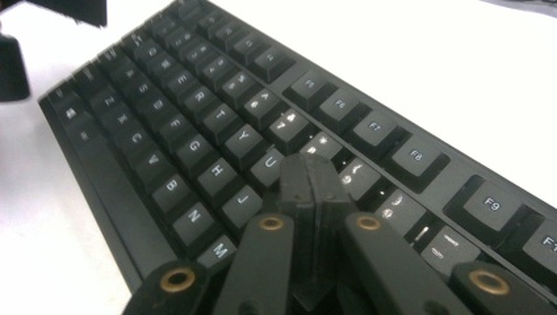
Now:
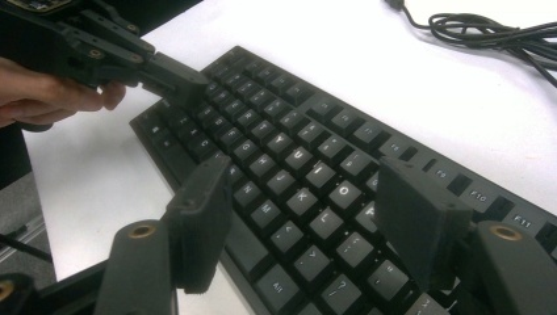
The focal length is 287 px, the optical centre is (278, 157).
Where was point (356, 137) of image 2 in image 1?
[357, 135]
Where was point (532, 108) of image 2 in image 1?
out of view
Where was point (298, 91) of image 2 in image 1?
[272, 59]
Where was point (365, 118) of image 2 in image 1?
[371, 105]
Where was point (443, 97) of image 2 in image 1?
[473, 72]
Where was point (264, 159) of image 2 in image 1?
[220, 167]
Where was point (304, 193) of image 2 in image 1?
hidden
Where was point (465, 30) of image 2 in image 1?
out of view
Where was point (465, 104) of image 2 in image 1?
[505, 82]
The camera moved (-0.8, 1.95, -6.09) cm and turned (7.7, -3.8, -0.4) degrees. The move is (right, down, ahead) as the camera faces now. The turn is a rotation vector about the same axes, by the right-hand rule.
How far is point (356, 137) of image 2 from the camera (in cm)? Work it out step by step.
Same point in image 1: (357, 135)
Lens distortion: small
Corrected for the turn = (357, 135) rotated by (-7.7, 3.8, 0.4) degrees = (378, 174)
Shift in y = 174 - 137 = 37 px
Pixels from centre = 174 - 157 = 17 px
Depth = (focal length × move down - pixels from centre × move ahead) / shift = (287 × 1.95 - 17 × (-6.09)) / 37 = (559.65 - (-103.53)) / 37 = 663.18 / 37 = 17.9 cm
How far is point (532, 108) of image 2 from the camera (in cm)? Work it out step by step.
Same point in image 1: out of view, so can't triangulate
Depth ≈ 18.4 cm
